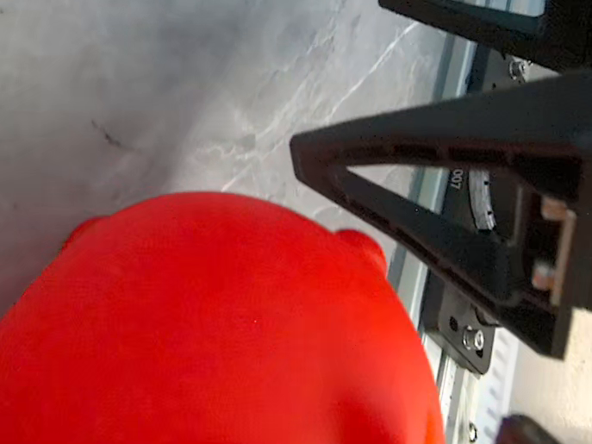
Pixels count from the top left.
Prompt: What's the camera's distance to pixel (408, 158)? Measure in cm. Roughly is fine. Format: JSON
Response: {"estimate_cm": 15}

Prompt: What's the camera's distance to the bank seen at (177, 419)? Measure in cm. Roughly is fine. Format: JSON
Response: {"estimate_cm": 10}

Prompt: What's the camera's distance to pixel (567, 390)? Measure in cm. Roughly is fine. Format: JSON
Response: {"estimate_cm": 51}

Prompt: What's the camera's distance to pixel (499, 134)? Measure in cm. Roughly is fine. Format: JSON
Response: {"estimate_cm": 13}

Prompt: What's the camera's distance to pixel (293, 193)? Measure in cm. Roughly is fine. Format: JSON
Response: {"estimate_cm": 25}

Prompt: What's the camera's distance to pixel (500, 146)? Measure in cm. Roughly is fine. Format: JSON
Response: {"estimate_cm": 13}

